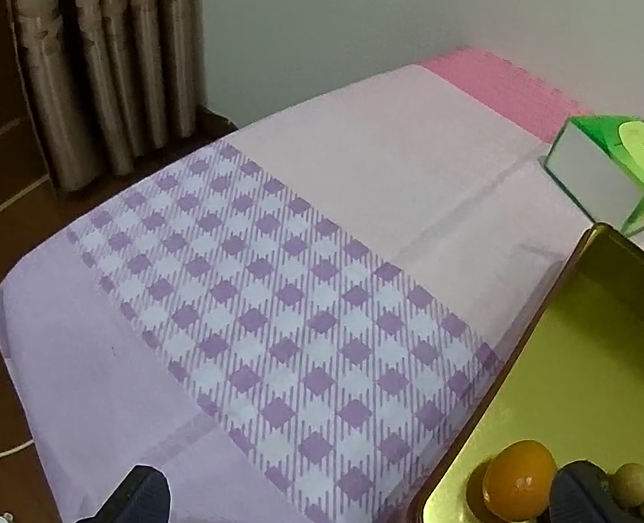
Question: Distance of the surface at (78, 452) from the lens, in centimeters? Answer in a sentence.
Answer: From the viewpoint of this photo, the surface at (78, 452) is 18.9 cm away.

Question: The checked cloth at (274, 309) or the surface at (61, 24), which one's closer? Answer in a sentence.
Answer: The nearer to the camera, of the surface at (61, 24) and the checked cloth at (274, 309), is the checked cloth at (274, 309).

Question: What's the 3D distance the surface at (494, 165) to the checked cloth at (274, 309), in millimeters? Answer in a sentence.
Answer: The actual distance between the surface at (494, 165) and the checked cloth at (274, 309) is close to 231 mm.

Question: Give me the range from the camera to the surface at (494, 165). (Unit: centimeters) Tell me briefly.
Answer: The depth of the surface at (494, 165) is 36.3 cm.

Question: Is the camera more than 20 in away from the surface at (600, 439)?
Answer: Nope.

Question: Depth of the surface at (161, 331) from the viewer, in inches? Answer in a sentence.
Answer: From the viewpoint of this photo, the surface at (161, 331) is 9.4 in away.

